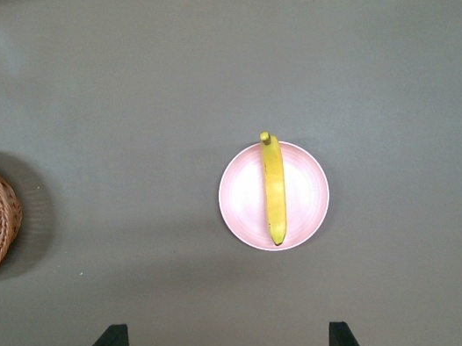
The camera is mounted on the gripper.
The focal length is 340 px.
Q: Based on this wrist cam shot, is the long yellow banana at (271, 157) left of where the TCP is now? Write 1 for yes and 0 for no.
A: 0
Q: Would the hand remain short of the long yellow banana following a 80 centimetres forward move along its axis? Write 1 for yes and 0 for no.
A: 0
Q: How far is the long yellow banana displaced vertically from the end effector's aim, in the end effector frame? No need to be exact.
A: up 9 centimetres
